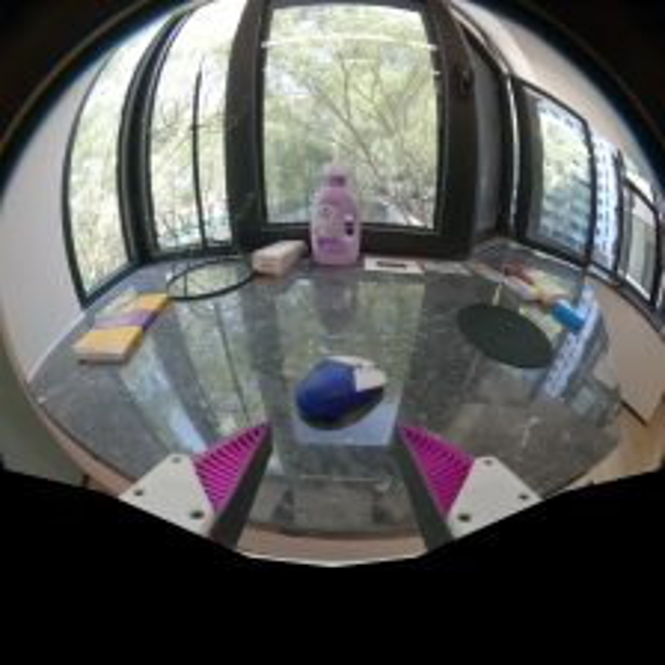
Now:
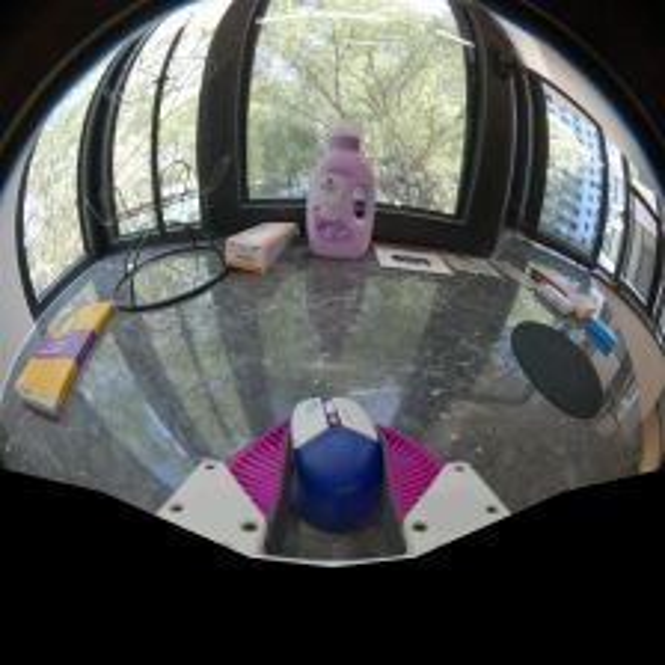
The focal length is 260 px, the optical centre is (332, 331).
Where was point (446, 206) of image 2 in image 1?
[425, 220]
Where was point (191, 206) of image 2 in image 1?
[222, 227]
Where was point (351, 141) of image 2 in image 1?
[339, 179]
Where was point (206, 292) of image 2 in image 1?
[238, 289]
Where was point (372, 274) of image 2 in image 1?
[359, 276]
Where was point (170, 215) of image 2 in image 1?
[205, 233]
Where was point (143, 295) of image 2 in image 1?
[190, 289]
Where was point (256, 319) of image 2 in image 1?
[274, 302]
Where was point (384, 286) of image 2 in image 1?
[364, 283]
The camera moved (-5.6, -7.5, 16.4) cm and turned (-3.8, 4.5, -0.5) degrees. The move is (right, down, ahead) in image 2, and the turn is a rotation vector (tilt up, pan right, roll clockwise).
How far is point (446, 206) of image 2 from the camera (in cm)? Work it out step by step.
Same point in image 1: (425, 220)
Lens distortion: too large to triangulate
Estimated depth ≈ 57.0 cm
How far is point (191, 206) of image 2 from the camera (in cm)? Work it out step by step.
Same point in image 1: (222, 227)
Lens distortion: too large to triangulate
Estimated depth ≈ 53.9 cm
